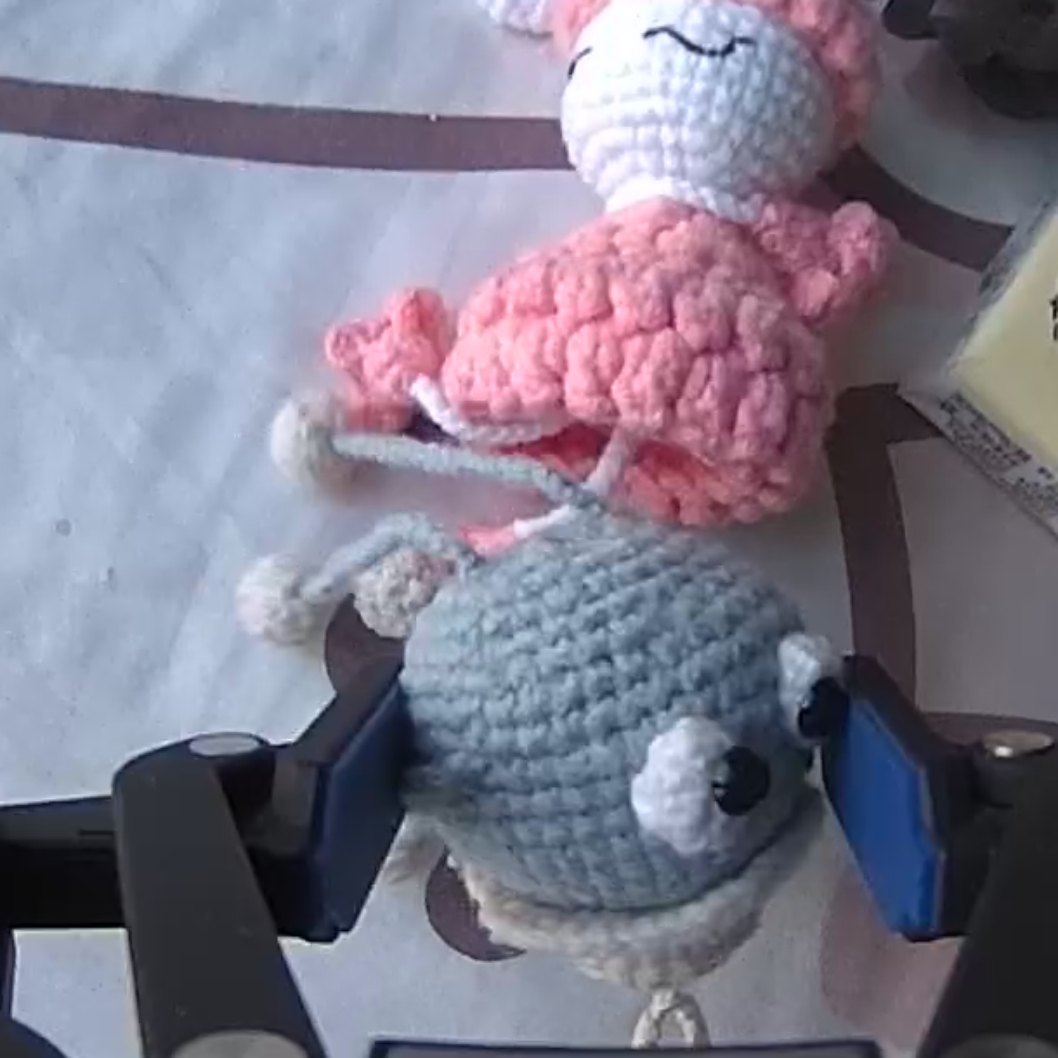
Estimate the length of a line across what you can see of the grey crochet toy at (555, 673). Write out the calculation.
Actual size ≈ 4.2 cm
Edges: (447, 850), (647, 523)
Apparent size = √((647 - 447)² + (850 - 523)²) = 383 px
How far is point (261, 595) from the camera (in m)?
0.20
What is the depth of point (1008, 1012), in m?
0.07
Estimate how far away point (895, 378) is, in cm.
23.5
